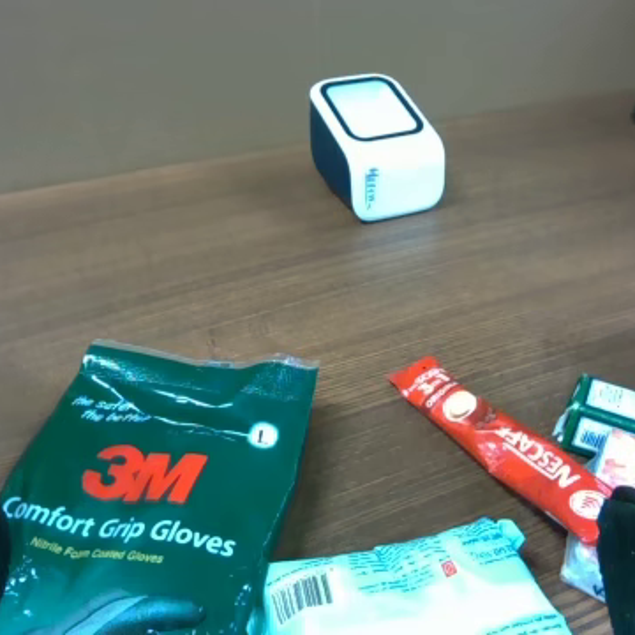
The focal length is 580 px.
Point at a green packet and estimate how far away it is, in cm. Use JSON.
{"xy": [147, 496], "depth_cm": 25.3}
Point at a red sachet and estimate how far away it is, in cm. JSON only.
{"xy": [522, 459], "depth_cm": 26.2}
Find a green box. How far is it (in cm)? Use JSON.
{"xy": [609, 406], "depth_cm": 27.9}
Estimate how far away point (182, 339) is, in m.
0.372
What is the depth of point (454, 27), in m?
0.617
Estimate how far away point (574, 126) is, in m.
0.654
